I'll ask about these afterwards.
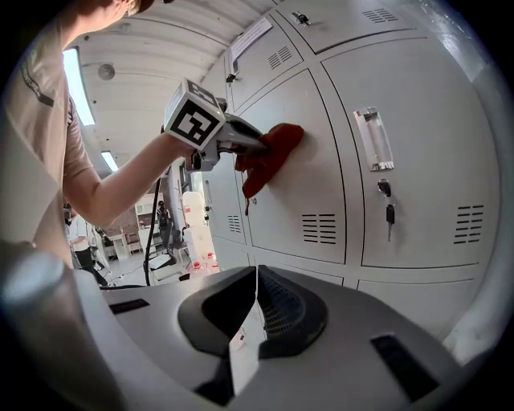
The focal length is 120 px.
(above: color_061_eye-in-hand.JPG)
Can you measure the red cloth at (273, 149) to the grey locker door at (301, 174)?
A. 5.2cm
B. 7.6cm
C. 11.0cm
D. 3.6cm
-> B
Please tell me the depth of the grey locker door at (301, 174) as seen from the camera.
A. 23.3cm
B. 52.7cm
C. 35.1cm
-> A
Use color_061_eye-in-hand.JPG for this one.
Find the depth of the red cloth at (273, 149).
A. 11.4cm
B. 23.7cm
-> B
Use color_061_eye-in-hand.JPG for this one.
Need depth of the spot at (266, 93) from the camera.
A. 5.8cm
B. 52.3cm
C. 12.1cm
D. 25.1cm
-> D
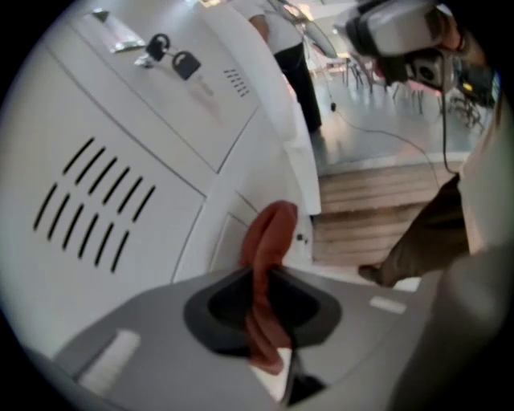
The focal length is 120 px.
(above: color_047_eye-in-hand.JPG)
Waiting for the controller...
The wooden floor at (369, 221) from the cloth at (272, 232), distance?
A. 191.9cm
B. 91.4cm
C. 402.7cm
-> B
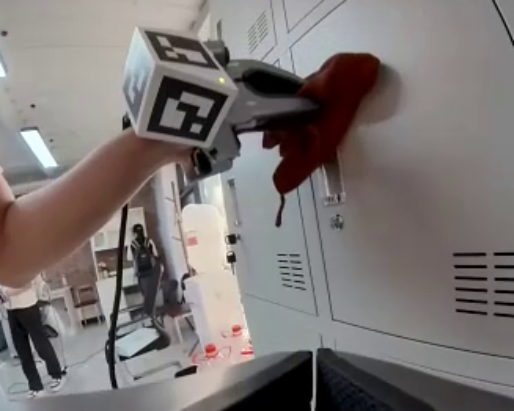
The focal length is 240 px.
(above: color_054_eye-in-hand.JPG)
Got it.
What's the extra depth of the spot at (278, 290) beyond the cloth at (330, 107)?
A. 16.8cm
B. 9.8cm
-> A
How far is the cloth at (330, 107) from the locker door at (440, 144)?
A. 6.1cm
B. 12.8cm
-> B
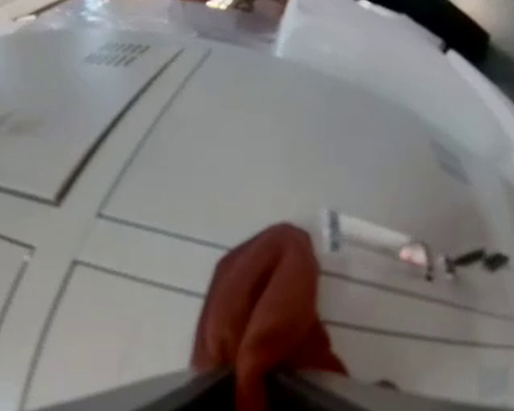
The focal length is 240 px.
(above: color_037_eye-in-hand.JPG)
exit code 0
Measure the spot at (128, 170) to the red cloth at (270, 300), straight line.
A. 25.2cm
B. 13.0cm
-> B
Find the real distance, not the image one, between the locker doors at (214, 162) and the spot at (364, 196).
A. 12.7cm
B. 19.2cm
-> A
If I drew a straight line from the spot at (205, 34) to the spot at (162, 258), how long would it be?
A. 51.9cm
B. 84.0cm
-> A
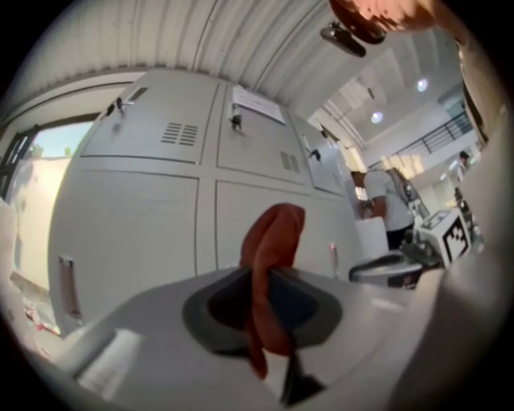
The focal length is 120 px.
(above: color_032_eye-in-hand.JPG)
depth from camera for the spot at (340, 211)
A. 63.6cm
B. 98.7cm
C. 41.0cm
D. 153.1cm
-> C
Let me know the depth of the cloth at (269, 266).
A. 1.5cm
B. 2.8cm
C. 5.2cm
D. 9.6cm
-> D
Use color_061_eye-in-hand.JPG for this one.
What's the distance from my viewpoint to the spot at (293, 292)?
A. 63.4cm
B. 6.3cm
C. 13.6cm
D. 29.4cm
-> B
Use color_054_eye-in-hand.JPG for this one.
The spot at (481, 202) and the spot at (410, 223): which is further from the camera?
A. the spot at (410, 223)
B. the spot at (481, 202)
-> A
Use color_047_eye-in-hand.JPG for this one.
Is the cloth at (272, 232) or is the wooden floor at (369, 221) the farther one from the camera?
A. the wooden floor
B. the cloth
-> A
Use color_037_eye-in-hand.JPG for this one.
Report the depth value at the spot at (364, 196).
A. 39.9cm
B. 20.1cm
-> B
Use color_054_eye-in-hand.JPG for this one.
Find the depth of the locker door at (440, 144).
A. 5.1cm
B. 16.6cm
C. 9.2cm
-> B
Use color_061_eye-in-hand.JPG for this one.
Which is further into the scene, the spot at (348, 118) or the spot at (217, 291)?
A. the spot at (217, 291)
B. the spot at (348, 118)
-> B
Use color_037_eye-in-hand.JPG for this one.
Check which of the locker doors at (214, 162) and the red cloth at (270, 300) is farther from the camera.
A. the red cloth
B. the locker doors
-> B
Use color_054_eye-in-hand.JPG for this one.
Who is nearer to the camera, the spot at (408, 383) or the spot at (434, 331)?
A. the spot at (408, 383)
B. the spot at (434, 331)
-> A
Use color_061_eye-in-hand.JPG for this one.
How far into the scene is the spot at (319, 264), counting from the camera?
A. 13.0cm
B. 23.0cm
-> B
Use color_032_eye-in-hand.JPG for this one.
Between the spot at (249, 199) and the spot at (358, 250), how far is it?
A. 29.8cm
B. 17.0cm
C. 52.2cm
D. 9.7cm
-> C
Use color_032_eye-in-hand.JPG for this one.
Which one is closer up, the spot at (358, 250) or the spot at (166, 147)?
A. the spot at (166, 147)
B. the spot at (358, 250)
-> A
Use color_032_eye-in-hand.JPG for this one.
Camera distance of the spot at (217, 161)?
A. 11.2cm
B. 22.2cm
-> B
